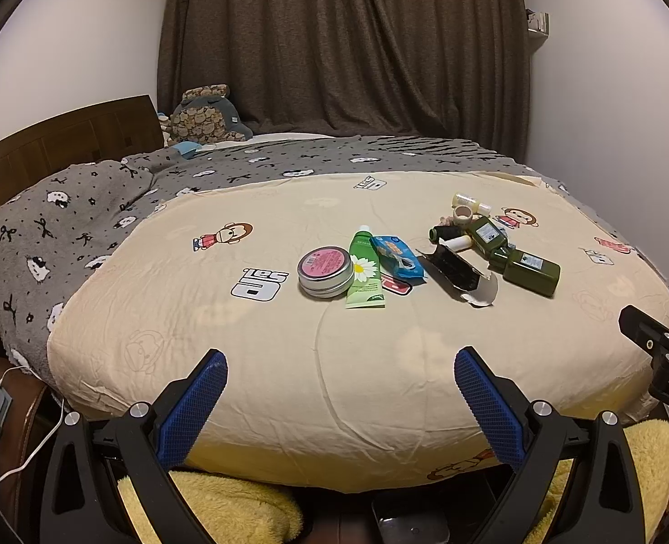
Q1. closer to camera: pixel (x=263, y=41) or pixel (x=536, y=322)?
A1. pixel (x=536, y=322)

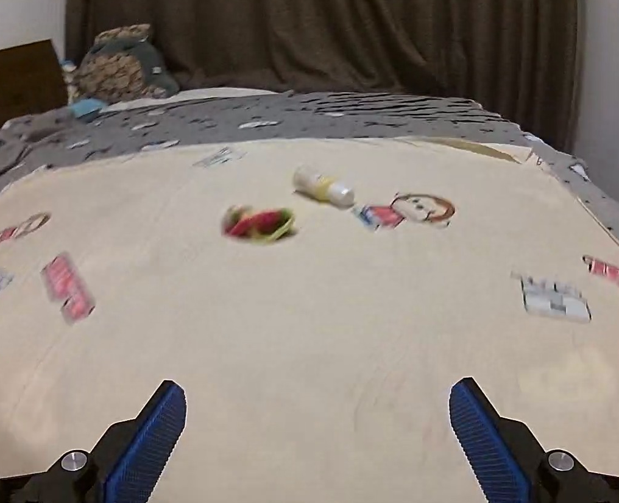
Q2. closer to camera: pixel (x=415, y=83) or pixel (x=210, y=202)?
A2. pixel (x=210, y=202)

